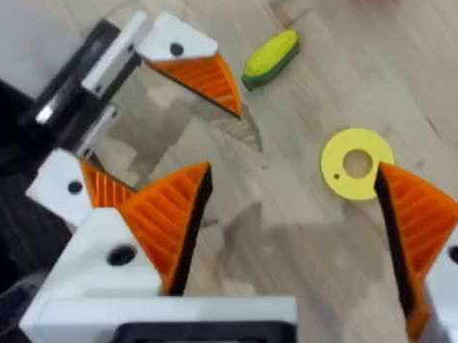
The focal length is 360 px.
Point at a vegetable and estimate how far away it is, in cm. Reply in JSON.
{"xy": [271, 55], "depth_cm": 43.5}
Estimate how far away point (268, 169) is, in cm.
44.4
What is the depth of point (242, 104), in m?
0.46
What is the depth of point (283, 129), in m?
0.45
